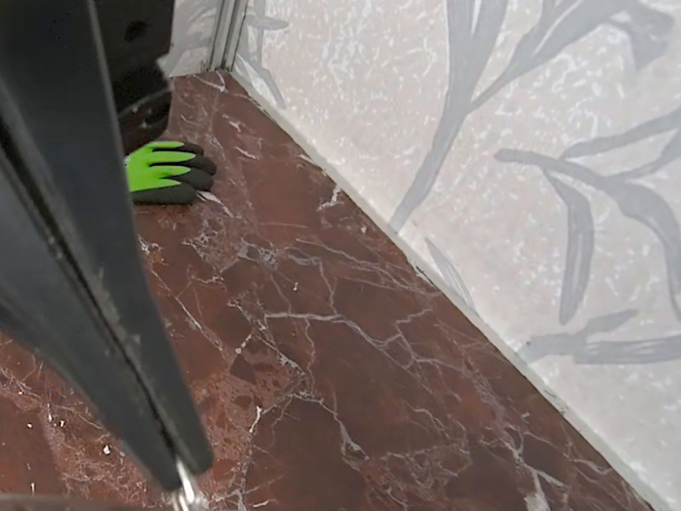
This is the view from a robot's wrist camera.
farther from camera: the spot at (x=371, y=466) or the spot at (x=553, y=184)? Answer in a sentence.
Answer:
Between the spot at (x=371, y=466) and the spot at (x=553, y=184), the more distant from the lens is the spot at (x=553, y=184).
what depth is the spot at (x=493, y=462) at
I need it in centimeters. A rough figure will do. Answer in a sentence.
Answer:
The spot at (x=493, y=462) is at a depth of 57cm.
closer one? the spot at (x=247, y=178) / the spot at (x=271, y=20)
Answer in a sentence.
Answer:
Between the spot at (x=271, y=20) and the spot at (x=247, y=178), the nearer to the camera turns out to be the spot at (x=247, y=178).
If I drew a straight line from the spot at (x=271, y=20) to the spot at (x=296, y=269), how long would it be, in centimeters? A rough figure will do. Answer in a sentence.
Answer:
The spot at (x=271, y=20) and the spot at (x=296, y=269) are 40cm apart.
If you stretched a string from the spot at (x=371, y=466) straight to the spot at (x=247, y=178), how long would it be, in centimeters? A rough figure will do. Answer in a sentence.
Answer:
Measured point to point, the spot at (x=371, y=466) and the spot at (x=247, y=178) are 37cm apart.
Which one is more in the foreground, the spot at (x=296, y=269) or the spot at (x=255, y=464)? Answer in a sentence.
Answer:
Looking at the spot at (x=296, y=269) and the spot at (x=255, y=464), the camera sits closer to the spot at (x=255, y=464).
